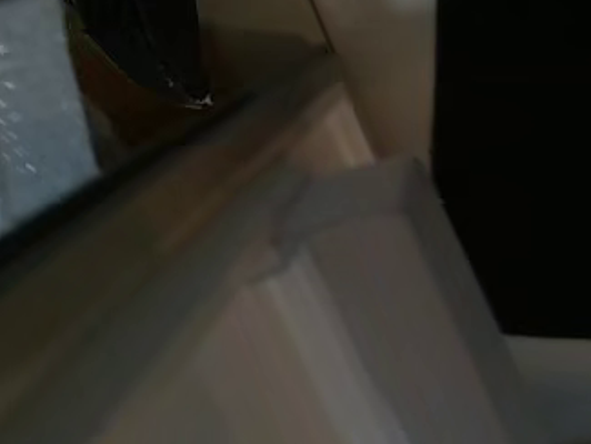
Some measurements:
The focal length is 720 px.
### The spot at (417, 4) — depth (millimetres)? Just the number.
653

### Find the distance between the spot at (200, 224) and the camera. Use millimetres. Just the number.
324

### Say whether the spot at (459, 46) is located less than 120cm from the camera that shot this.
yes

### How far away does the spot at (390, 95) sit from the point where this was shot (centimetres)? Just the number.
69.2

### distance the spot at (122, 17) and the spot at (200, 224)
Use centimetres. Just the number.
24.2

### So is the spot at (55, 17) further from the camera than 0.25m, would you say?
yes

